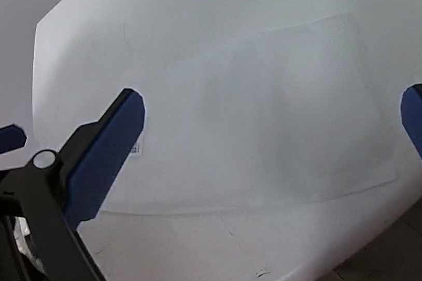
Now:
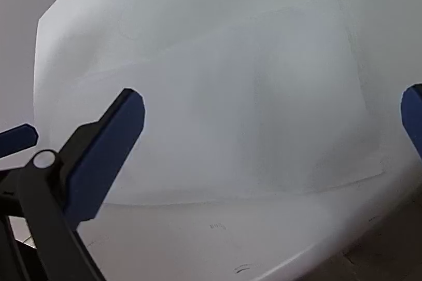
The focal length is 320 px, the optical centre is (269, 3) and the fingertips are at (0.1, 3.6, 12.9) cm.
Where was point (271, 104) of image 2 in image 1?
[284, 118]
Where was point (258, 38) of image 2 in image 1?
[269, 56]
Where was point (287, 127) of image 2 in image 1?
[301, 139]
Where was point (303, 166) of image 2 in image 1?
[317, 175]
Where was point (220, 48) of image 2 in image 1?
[230, 65]
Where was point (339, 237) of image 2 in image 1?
[353, 241]
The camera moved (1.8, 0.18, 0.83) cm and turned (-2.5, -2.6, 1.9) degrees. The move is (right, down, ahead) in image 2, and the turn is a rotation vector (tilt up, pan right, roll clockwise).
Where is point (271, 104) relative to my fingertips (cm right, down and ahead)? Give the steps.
Same point in image 1: (284, 118)
Lens distortion: small
Corrected for the turn = (284, 118) rotated by (2.5, 2.6, -1.9) degrees = (302, 102)
Parallax in x = 302 − 271 = 31 px
Pixels from centre = 302 − 269 = 33 px
Depth = (focal length × move right − pixels from centre × move ahead) ÷ parallax = (320 × 1.8 − 33 × 0.83) ÷ 31 = (576 − 27.39) ÷ 31 = 548.61 ÷ 31 = 17.7 cm
Right of the camera ≈ 0.1 cm
Down from the camera ≈ 5.8 cm
Offset = (right, down, depth) − fingertips = (0.1, 5.8, 17.7) − (0.1, 3.6, 12.9) = (0.0, 2.2, 4.8) cm
If I closed now, would that point be between the fingertips? no
